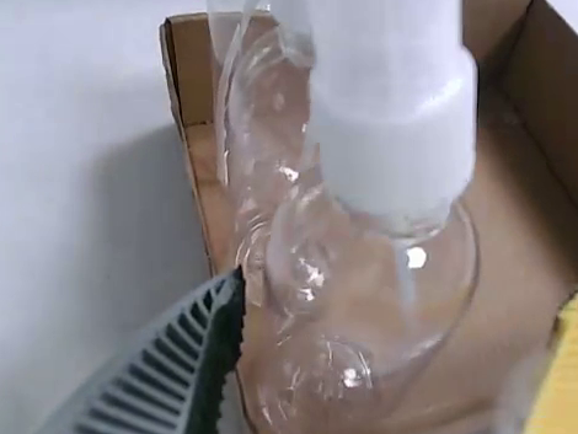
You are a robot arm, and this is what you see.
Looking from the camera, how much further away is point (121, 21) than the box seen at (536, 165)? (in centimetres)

6.1 centimetres

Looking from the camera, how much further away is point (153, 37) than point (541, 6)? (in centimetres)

7.1 centimetres

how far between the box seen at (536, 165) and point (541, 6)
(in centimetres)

7.5 centimetres

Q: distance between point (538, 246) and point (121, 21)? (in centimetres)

26.7 centimetres

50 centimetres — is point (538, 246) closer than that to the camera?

yes

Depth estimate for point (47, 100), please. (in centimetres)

29.0 centimetres

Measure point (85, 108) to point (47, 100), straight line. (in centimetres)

2.1 centimetres

